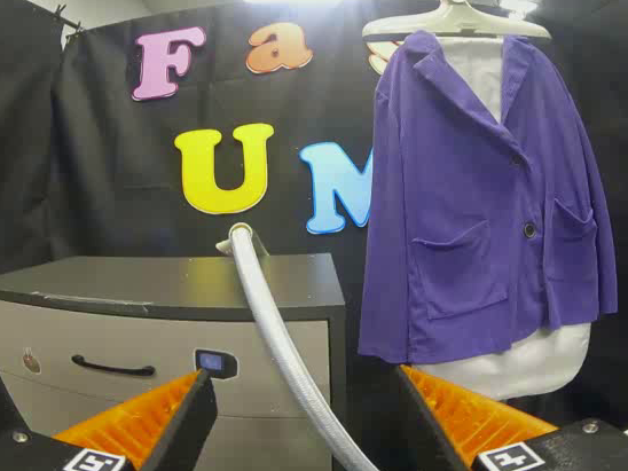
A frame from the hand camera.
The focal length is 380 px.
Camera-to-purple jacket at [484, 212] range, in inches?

19.4in

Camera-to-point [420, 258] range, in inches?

19.3in

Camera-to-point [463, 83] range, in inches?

19.8in

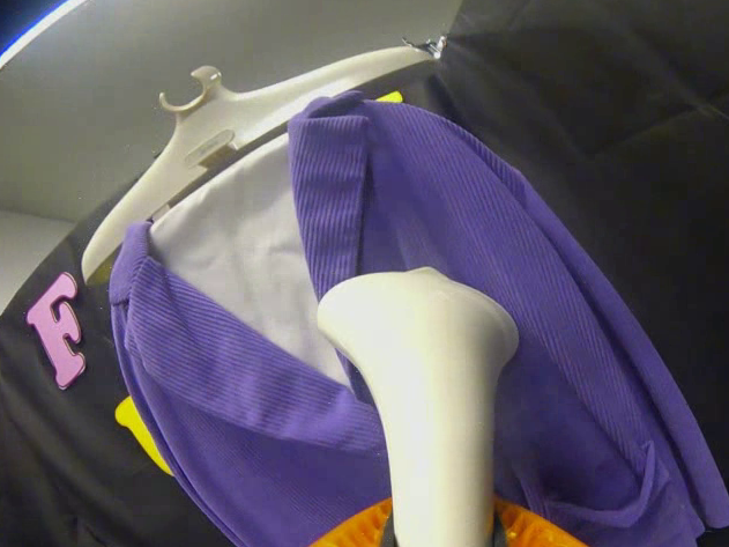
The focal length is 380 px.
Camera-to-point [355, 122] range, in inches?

8.4in

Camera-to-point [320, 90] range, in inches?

10.4in

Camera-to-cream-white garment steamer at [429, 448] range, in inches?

3.8in

